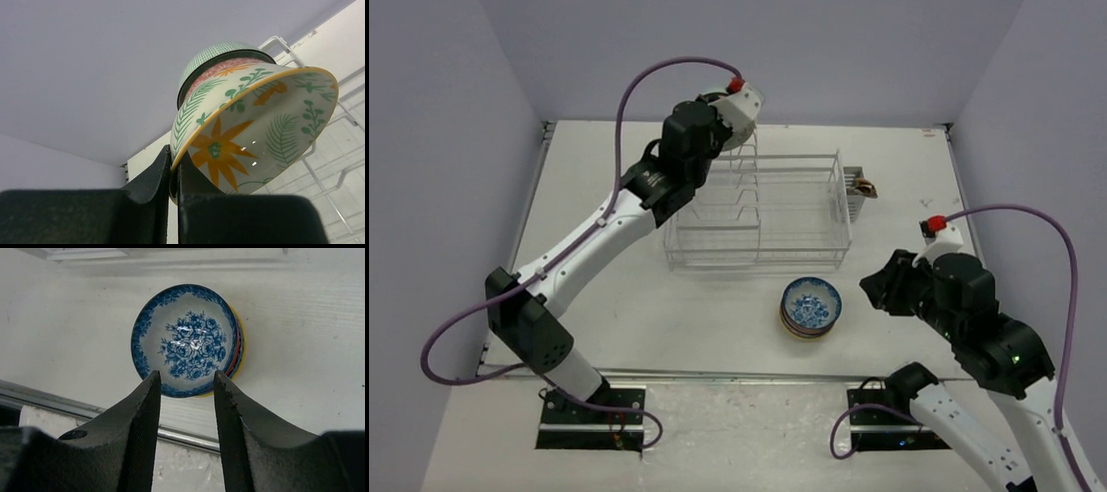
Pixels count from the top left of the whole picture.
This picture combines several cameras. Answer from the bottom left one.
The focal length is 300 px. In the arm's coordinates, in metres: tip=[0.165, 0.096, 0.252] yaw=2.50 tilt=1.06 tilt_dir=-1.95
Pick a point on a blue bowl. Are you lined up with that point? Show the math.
Blue bowl: at (188, 339)
Where the gripper would land if lowered vertically: (271, 370)
Error right in the image ≈ -0.081 m
Error up in the image ≈ 0.035 m
Image right, in the arm's axes = (cos(yaw), sin(yaw)) = (cos(2.50), sin(2.50)) = (-0.801, 0.598)
Image up, in the arm's axes = (-sin(yaw), cos(yaw)) = (-0.598, -0.801)
Move = error right · image right + error up · image up = -0.081 · (-0.801, 0.598) + 0.035 · (-0.598, -0.801) = (0.044, -0.076) m
Goal = tip + move = (0.165, 0.096) + (0.044, -0.076) = (0.209, 0.020) m
Length of the move = √(0.044² + (-0.076)²) = 0.088 m
Lined up (within 0.02 m)? 0.088 ≥ 0.02, so no
